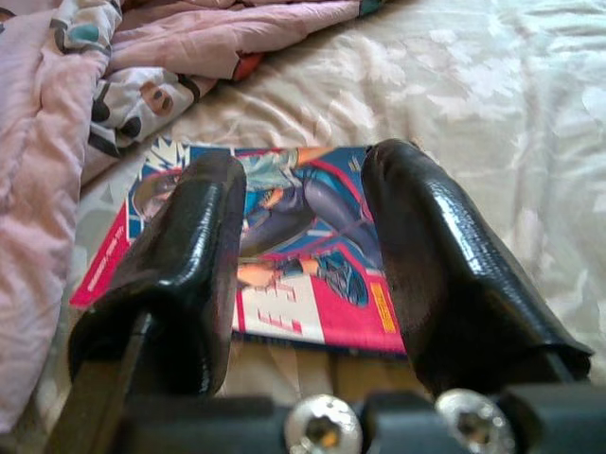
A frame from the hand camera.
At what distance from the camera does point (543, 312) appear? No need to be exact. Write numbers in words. seven centimetres
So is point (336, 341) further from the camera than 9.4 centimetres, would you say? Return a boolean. true
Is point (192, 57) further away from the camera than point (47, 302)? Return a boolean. true
